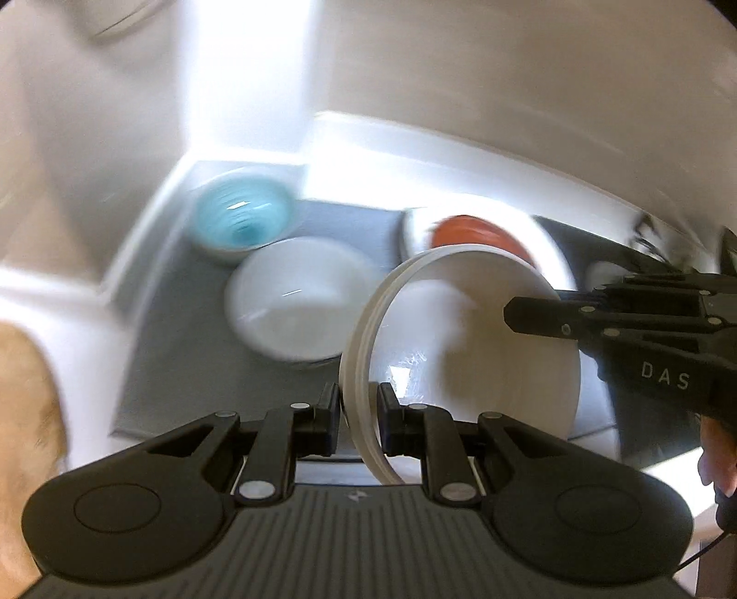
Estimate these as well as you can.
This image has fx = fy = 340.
In camera coordinates, the white bowl located at (460,349) has a depth of 16.7 centimetres.
The distance from the camera to the grey mat located at (184,322) is 29.2 centimetres.
The estimated depth of the point at (386,215) from the camera is 41.9 centimetres.
The range from the camera to the point at (563,390) is 15.3 centimetres.
